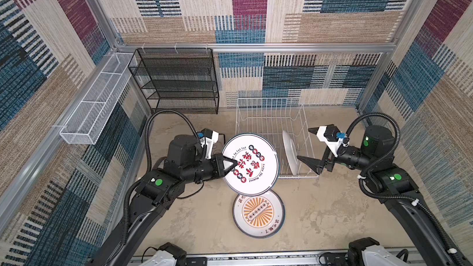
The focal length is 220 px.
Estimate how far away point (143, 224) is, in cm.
44.0
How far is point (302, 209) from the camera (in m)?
0.876
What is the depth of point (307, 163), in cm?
64.0
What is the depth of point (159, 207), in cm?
46.1
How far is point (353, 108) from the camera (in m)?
1.255
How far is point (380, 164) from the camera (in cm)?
52.9
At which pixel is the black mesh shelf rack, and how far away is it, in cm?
(173, 81), 111.7 cm
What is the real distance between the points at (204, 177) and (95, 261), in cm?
27.4
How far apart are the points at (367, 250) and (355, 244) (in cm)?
3.8
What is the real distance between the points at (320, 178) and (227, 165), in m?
0.485
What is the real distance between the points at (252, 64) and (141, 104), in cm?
62.9
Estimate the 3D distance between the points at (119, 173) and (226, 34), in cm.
76.9
